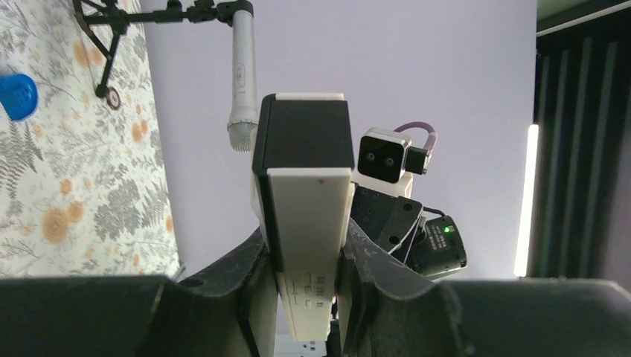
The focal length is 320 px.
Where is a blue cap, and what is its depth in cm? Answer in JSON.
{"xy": [18, 89], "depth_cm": 34.9}
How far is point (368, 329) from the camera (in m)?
0.07
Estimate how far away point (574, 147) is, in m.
2.02
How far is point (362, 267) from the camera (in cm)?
8.5
